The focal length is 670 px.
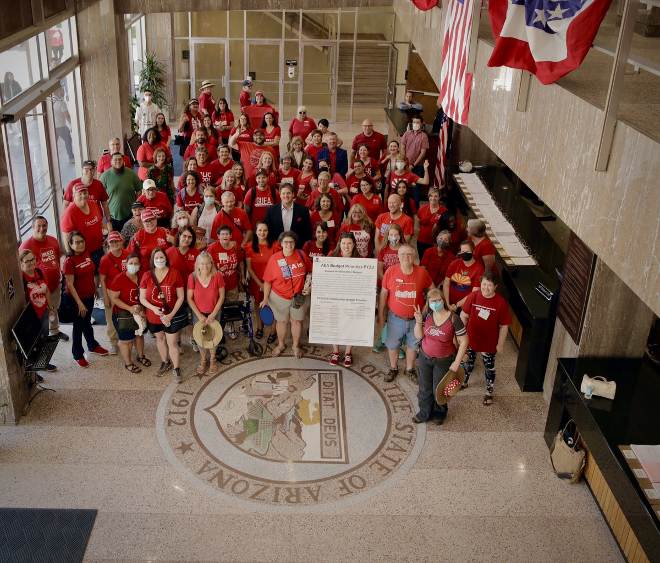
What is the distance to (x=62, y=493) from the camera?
6.11 meters

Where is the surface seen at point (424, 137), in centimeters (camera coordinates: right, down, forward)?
(172, -262, 1214)

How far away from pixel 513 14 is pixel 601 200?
1374 millimetres

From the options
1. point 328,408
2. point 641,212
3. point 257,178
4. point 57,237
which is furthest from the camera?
point 57,237

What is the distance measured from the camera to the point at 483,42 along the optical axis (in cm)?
598

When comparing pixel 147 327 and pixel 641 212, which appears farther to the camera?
pixel 147 327

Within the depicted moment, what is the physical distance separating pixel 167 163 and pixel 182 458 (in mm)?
5430

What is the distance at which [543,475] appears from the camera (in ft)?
21.5

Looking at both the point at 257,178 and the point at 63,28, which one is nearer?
the point at 257,178

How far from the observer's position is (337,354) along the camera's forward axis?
8.20 metres

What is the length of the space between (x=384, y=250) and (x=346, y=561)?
12.4 feet

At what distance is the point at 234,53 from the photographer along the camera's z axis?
20266mm

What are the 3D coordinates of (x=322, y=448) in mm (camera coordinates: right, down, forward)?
(-82, 1706, 6828)

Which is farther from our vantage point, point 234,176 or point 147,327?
point 234,176

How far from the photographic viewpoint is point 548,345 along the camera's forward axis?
762cm

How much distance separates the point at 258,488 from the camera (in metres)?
6.29

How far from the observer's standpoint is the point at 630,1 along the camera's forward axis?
315 cm

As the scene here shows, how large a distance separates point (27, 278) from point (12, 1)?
11.2 feet

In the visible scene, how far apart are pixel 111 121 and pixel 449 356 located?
29.6 feet

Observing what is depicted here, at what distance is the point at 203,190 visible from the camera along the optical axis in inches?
376

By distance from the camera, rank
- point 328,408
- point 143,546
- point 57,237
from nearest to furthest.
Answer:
1. point 143,546
2. point 328,408
3. point 57,237

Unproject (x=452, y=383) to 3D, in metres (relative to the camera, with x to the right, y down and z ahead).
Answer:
(1.23, 1.02, 6.69)

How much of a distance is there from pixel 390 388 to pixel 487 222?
350cm
